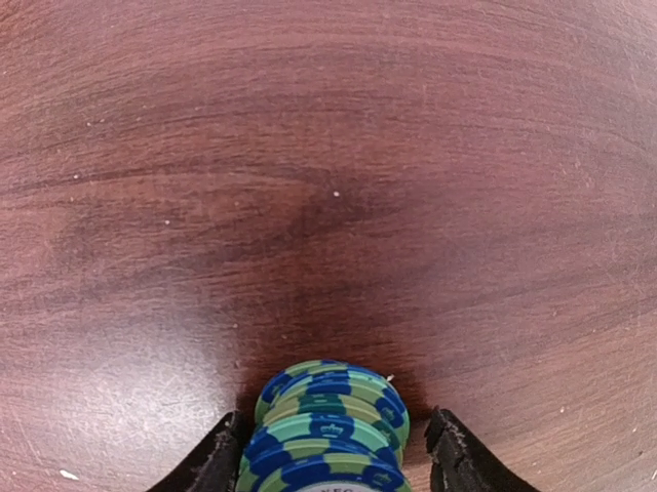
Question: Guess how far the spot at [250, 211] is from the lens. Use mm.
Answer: 91mm

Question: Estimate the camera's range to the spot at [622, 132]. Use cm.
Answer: 10.0cm

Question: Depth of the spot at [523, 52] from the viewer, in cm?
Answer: 9.5cm

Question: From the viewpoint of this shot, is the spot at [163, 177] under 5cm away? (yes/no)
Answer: No

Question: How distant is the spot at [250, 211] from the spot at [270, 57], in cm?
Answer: 4.5cm

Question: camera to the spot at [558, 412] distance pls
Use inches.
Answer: 4.1in

